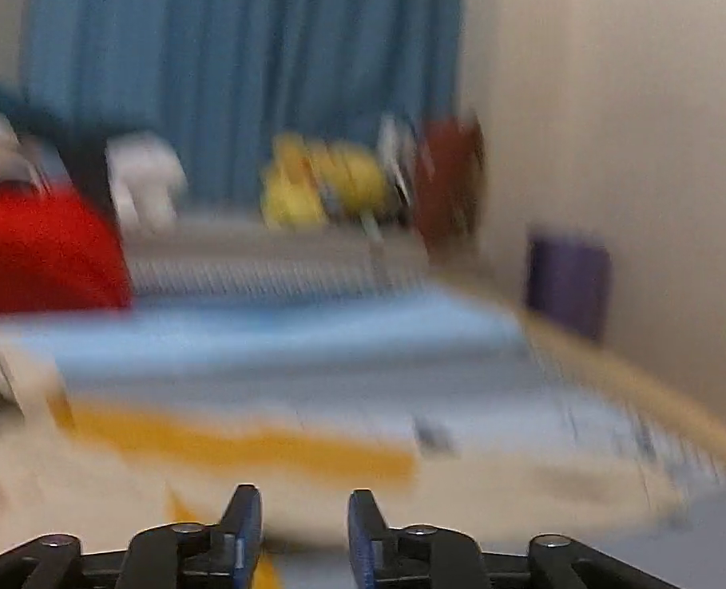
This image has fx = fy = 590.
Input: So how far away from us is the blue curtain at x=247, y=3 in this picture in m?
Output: approximately 2.005 m
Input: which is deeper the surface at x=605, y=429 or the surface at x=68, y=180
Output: the surface at x=68, y=180
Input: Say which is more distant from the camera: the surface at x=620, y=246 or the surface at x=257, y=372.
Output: the surface at x=620, y=246
